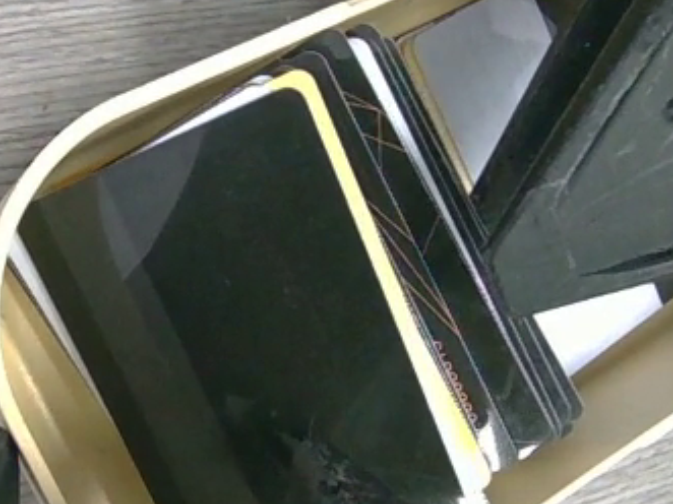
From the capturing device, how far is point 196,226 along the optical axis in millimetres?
152

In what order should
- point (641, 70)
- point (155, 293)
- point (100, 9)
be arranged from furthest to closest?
point (100, 9)
point (155, 293)
point (641, 70)

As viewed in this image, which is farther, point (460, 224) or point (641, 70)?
point (460, 224)

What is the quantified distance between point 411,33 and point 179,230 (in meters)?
0.072

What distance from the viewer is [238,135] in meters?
0.152

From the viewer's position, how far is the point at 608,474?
0.238 metres

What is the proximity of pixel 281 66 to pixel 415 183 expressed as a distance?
0.103 feet

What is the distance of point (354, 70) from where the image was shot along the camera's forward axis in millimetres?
159

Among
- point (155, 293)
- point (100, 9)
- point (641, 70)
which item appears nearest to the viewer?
point (641, 70)

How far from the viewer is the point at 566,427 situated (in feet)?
0.555

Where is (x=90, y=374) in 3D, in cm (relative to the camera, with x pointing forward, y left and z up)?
(15.1, 4.4, -2.2)

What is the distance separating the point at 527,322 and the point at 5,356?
0.093 m

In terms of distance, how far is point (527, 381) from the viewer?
164mm

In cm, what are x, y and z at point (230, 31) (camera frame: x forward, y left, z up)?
(19.2, 2.3, 4.7)

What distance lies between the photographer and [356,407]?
0.157 metres

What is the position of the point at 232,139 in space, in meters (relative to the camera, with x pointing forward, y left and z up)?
(0.152, 0.018, 0.019)

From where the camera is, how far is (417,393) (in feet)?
0.516

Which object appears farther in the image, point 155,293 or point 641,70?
point 155,293

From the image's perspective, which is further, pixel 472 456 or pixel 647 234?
pixel 472 456

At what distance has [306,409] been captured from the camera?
156mm

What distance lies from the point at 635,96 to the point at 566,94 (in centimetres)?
2.6

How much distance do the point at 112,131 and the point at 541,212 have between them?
0.222 ft
